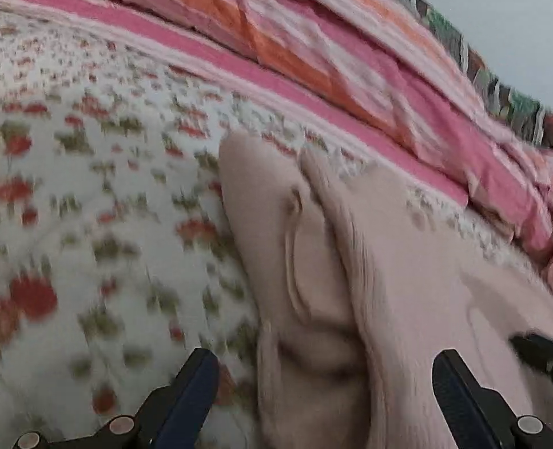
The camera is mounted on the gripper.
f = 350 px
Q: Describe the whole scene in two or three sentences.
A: A soft, pinkish-beige cloth is bunched up on a floral-patterned surface, with dark gripper parts reaching in from the bottom and right. Behind it is a band of pink and reddish striped fabric, and more of the floral print shows in the top right corner.
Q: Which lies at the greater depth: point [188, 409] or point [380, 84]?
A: Point [380, 84].
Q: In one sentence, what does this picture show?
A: A crumpled, pale pinkish-beige piece of fabric lies on a white cloth with a red and green floral print, with black gripper parts at the bottom edge.
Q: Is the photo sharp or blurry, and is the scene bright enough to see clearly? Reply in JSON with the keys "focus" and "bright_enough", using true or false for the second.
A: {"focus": "blurry", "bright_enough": true}
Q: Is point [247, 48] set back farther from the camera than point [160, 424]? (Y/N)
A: Y.
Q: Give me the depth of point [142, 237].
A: 14.3 cm.
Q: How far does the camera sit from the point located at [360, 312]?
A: 12.1 cm.
